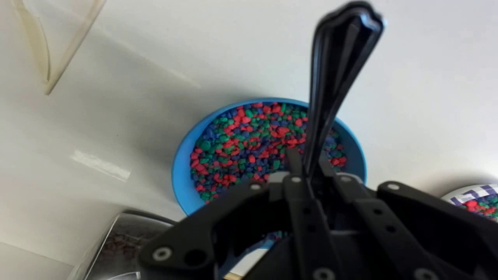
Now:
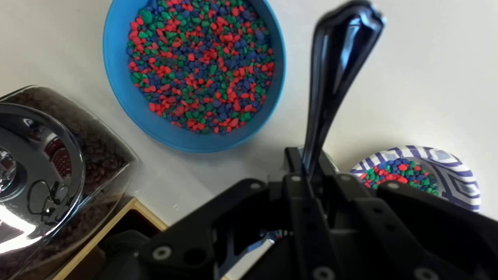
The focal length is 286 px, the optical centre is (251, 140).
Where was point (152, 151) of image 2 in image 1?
hidden
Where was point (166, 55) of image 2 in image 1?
[227, 165]
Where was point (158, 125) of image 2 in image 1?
hidden
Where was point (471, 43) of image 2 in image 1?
out of view
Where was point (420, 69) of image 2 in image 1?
[487, 111]
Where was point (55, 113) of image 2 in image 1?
hidden
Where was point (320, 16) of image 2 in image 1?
[376, 87]
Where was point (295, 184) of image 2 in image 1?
on the gripper
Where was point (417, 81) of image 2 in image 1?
[484, 121]
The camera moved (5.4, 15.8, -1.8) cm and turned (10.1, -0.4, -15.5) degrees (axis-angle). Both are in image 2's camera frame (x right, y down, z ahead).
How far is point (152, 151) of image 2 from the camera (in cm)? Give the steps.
In image 1: hidden, so can't triangulate
Depth by eye ≈ 38.2 cm
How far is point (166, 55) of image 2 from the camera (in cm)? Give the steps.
In image 1: (227, 165)
Lens distortion: small
With the camera's turn undone = (227, 165) rotated by (-10.1, 0.4, 15.5) degrees = (215, 209)
Shift in y = 209 - 55 = 154 px
Pixels from centre = 209 - 140 = 69 px
Depth = (focal length · move down - pixels from centre · move ahead) / shift = (286 · 15.8 - 69 · (-1.8)) / 154 = (4518.8 - (-124.2)) / 154 = 4643 / 154 = 30.1 cm
